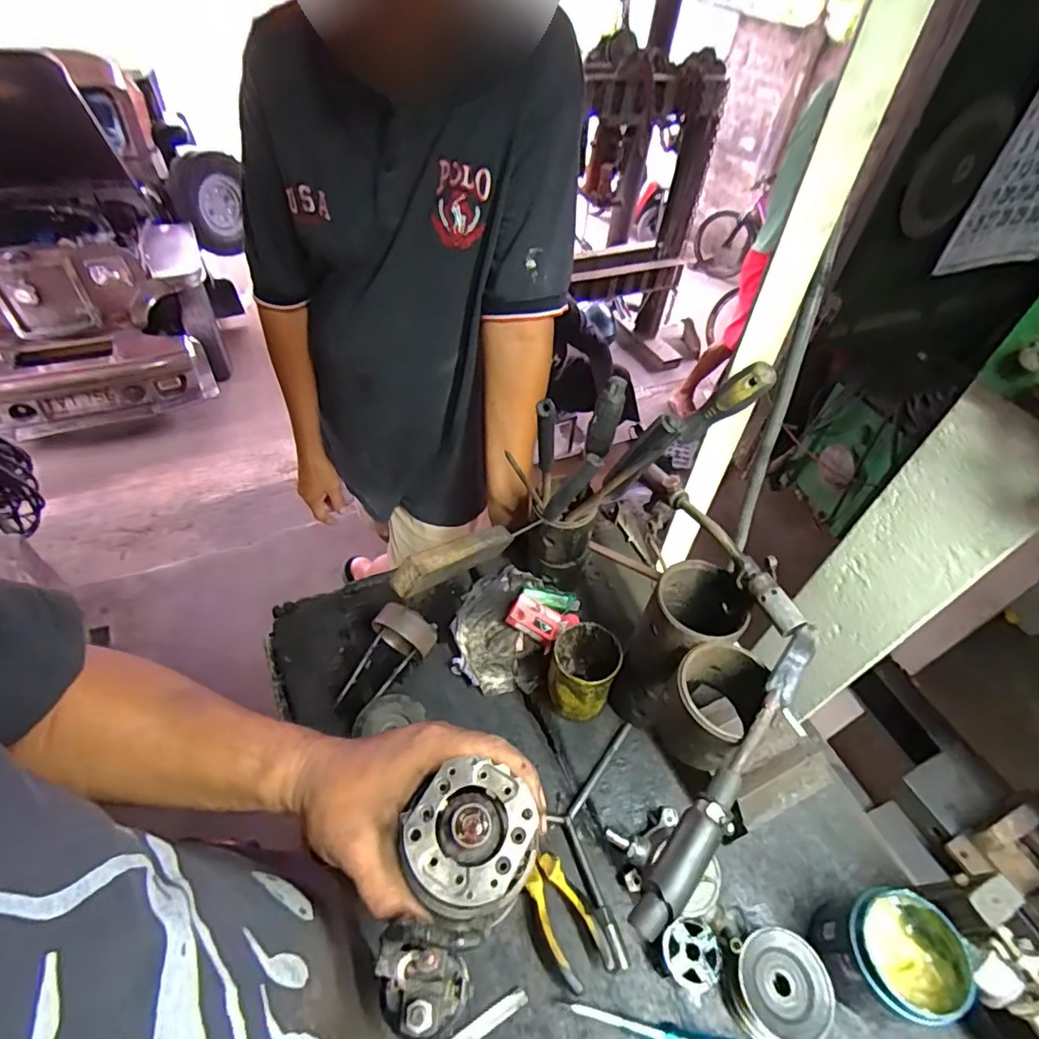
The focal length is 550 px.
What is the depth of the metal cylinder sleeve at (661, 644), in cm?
62.2
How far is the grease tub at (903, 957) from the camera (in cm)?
51.1
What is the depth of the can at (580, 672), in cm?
67.3
